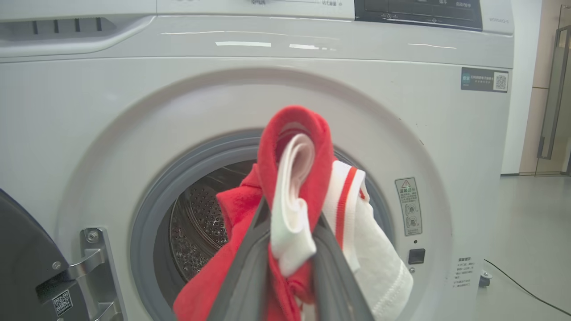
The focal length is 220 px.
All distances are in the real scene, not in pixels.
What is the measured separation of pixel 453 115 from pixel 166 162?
285 millimetres

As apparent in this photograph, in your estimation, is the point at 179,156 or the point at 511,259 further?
the point at 511,259

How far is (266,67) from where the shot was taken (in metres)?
0.183

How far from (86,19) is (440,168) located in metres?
0.348

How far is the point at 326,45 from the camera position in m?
0.187

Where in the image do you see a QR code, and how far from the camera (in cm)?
[484, 80], 21.4 cm

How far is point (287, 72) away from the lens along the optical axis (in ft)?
0.617

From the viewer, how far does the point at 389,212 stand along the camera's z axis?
0.808 feet

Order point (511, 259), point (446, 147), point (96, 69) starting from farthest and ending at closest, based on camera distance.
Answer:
point (511, 259)
point (446, 147)
point (96, 69)

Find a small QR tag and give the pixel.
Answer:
[63,303]

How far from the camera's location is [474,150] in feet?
0.749

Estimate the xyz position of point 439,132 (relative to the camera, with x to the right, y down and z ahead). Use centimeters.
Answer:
(15.6, -2.8, 21.8)

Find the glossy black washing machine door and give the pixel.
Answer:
(22, 267)

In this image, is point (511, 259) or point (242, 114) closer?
point (242, 114)

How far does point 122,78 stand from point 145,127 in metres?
0.043

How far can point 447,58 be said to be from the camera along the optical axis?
0.204m

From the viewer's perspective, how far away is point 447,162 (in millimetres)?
226

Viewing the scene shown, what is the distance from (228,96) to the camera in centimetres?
19.3

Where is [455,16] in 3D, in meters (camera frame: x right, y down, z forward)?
(0.163, -0.137, 0.199)

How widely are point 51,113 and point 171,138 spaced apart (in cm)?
9.1

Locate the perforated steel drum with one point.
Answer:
[200, 214]

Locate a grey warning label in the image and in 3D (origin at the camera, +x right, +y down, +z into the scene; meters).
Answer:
(408, 204), at (0.139, 0.052, 0.247)
